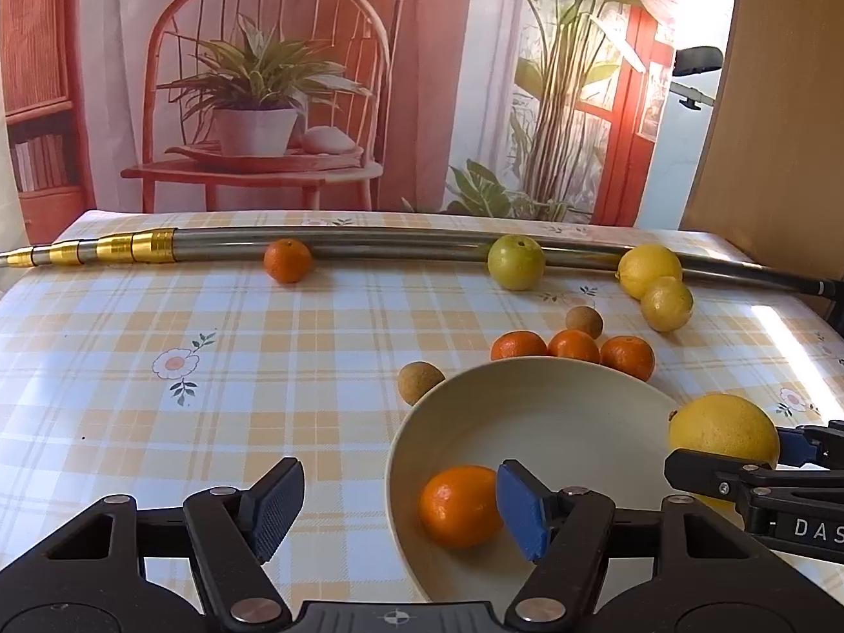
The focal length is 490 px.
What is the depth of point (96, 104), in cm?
63.3
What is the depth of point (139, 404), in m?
0.257
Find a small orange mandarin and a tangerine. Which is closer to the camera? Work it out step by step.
Small orange mandarin: pixel (286, 259), depth: about 36.2 cm
Tangerine: pixel (515, 344), depth: about 28.9 cm
Comparison: 28.9 < 36.2
Closer: tangerine
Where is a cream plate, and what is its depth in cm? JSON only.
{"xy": [576, 422], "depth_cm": 26.9}
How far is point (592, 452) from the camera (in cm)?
25.4
